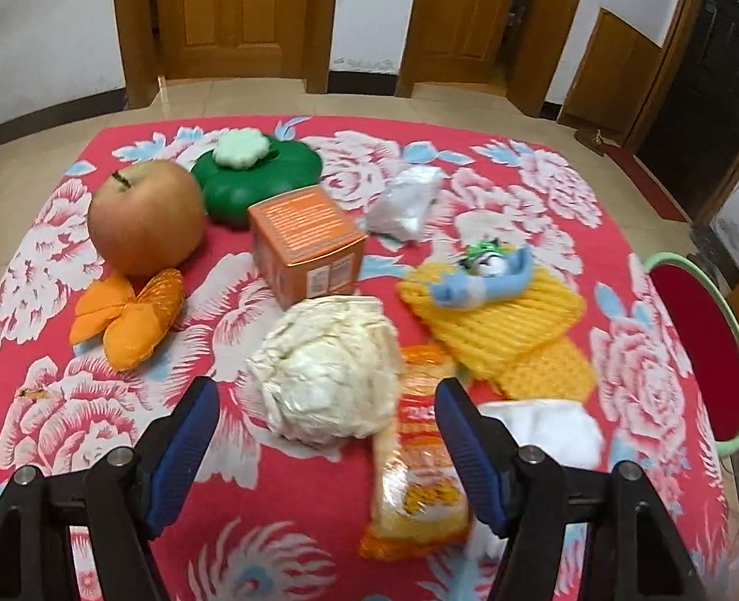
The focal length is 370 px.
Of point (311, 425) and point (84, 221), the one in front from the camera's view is point (311, 425).
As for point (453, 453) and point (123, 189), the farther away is point (123, 189).
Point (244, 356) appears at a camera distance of 6.9 in.
